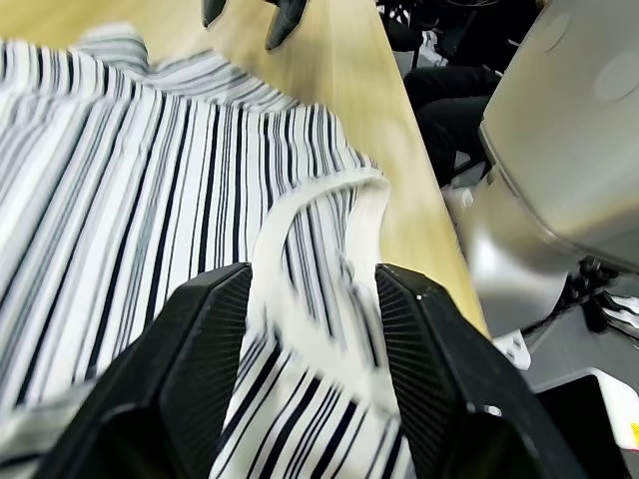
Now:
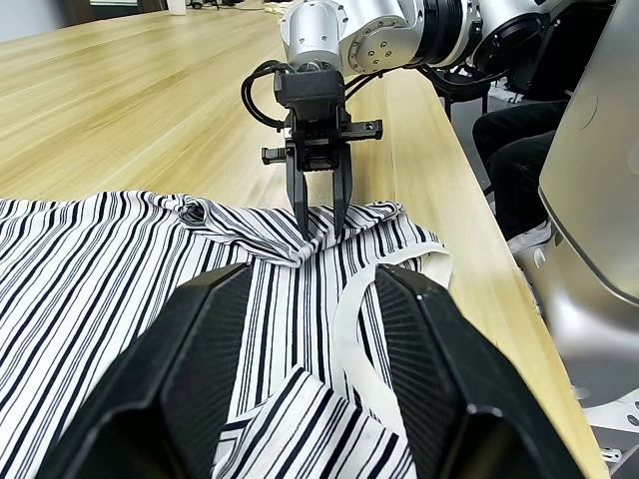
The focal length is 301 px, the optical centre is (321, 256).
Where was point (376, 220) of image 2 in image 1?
[312, 136]
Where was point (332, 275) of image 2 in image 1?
[256, 192]
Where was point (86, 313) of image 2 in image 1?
out of view
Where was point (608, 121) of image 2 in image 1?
[580, 45]
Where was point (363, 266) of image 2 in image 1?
[294, 187]
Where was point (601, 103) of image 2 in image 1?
[575, 25]
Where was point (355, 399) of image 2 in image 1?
[273, 337]
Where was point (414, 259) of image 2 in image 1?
[351, 186]
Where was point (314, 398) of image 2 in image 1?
hidden
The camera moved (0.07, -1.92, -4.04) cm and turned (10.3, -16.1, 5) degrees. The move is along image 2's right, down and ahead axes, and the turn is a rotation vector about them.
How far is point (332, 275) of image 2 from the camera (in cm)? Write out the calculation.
Match in image 1: (256, 192)
Lens distortion: small
Corrected for the turn = (256, 192) rotated by (-10.3, 16.1, -5) degrees = (339, 250)
Disparity in y = 250 − 275 = -25 px
Pixels from centre = 250 − 256 = -6 px
Depth = (focal length × move down − pixels from centre × move ahead) ÷ disparity = (301 × (-1.92) − (-6) × (-4.04)) ÷ (-25) = (-577.92 − 24.24) ÷ (-25) = -602.16 ÷ (-25) = 24.1 cm
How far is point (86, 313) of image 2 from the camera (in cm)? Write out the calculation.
Match in image 1: out of view, so can't triangulate
Depth by eye ≈ 19.5 cm
